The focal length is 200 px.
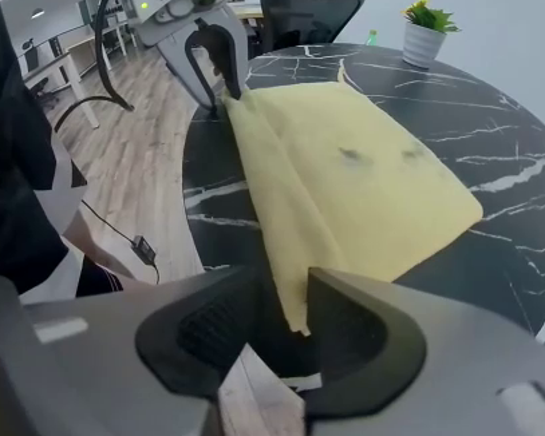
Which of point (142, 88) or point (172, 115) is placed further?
point (142, 88)

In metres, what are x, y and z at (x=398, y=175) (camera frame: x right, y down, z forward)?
(0.110, -0.033, 0.155)

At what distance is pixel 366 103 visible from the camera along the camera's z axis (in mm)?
213

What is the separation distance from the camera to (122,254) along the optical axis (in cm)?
89.6

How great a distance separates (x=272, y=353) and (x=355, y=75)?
1.297 ft

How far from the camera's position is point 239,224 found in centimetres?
14.4

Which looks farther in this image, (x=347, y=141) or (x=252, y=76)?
(x=252, y=76)

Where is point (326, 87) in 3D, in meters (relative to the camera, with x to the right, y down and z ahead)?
(0.078, -0.187, 0.245)

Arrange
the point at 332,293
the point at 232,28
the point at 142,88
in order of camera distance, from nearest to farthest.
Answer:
the point at 332,293
the point at 232,28
the point at 142,88

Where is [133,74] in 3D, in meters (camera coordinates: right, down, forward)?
(-2.153, -2.000, 2.190)

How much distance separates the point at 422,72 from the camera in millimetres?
304

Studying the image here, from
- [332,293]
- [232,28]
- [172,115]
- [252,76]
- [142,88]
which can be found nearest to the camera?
[332,293]

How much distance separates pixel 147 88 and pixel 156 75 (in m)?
0.462

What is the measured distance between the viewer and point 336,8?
582mm

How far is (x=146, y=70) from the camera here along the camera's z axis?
7.269ft

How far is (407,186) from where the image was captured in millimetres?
148

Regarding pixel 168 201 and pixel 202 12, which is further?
pixel 168 201

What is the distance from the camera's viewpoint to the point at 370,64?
0.314m

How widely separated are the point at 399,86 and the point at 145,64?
12.503ft

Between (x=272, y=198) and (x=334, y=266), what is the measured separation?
0.060m

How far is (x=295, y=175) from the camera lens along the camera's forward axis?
0.477 ft

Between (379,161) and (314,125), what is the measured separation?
72mm

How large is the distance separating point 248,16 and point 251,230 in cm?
164.1
